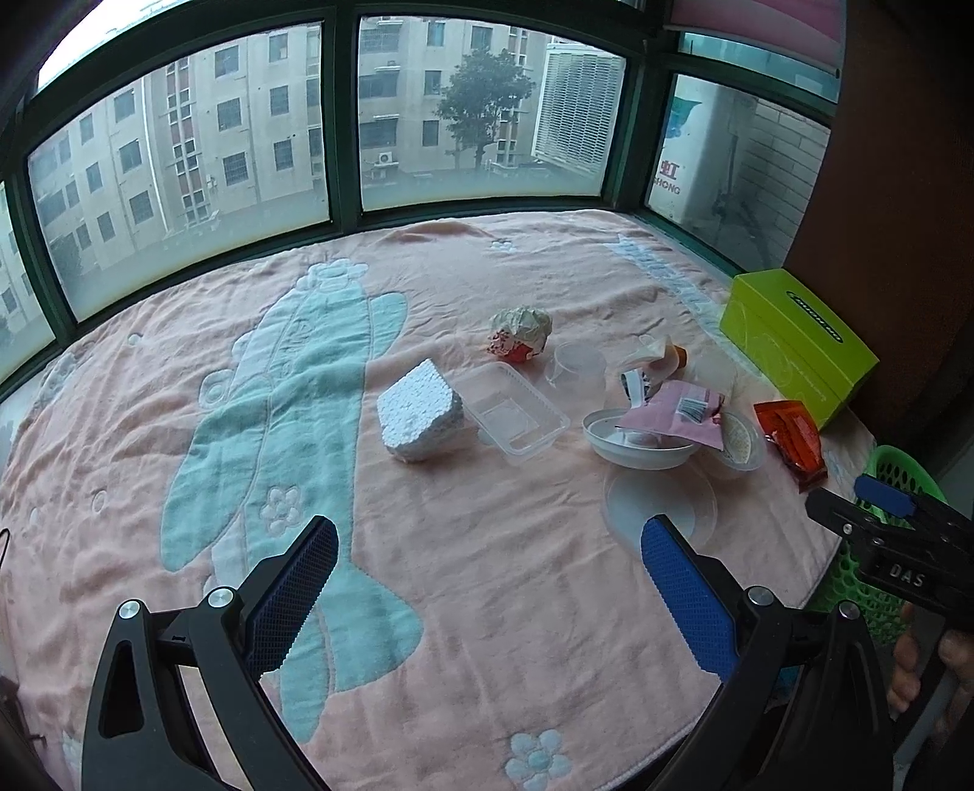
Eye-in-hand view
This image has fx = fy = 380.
<question>Does the pink packet seen at (x=677, y=416) appear somewhere other than right of the photo's centre?</question>
<answer>no</answer>
<question>If a line-scan sensor read this frame column by column starting from the right edge, which would it capture first, the white foam block seen at (x=418, y=414) or the pink packet seen at (x=677, y=416)?</question>
<answer>the pink packet</answer>
<question>Should a rope on the white bowl seen at (x=637, y=439) be pulled leftwards to centre it in the frame?</question>
<answer>yes</answer>
